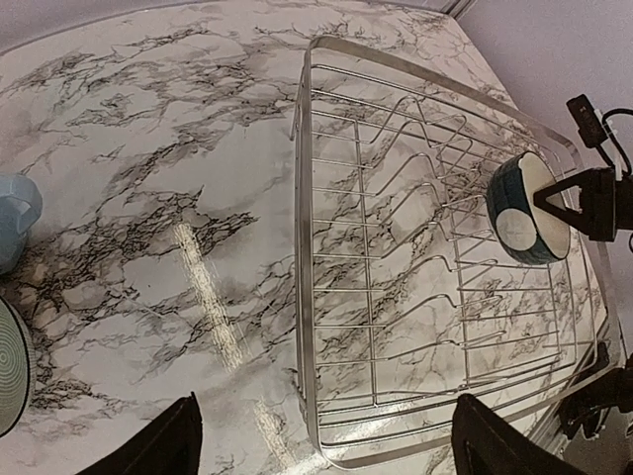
<question>What depth does the camera see point <386, 58> at, in meters? Answer in JSON.</question>
<answer>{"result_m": 0.257}</answer>
<question>Depth to point <524, 365>, please. Give it in meters. Answer in JSON.</question>
<answer>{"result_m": 0.363}</answer>
<question>Can you tell how far point <376, 324> is from the camera, in meters? Answer in JSON.</question>
<answer>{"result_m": 0.304}</answer>
<question>Taking depth into account, what's the distance between point <484, 293> and point <336, 351>, in meters? Answer in JSON.</question>
<answer>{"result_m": 0.202}</answer>
<question>How far from the camera would you say point <280, 191> is, in meters? Answer in JSON.</question>
<answer>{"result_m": 0.308}</answer>
<question>Of the two, point <484, 293> and point <547, 69>, which one is farther back? Answer in JSON.</question>
<answer>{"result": "point <547, 69>"}</answer>
<question>Report the depth value at point <336, 351>. Give it in meters. Answer in JSON.</question>
<answer>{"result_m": 0.284}</answer>
<question>How far do you reckon point <376, 324> is from point <547, 69>, in meters? Answer in JSON.</question>
<answer>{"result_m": 0.587}</answer>
